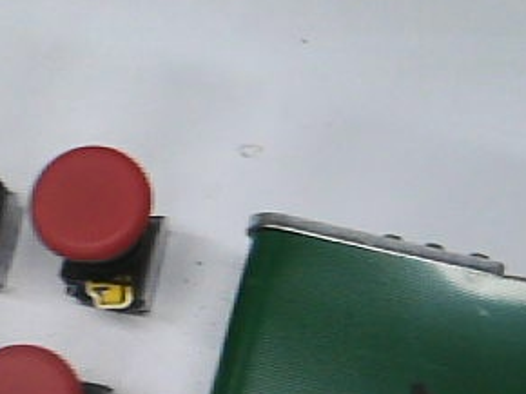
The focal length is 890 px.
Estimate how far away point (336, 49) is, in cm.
37.5
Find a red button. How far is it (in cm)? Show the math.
Pixel: (89, 195)
Endpoints: (31, 203), (151, 203)
Size in the image = 151 - 31 = 120 px
Physical size ≈ 3.7 cm
Depth = focal length × physical size / size in the image = 890 × 3.7 / 120 = 27.4 cm
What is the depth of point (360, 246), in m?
0.275
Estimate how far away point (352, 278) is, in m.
0.273
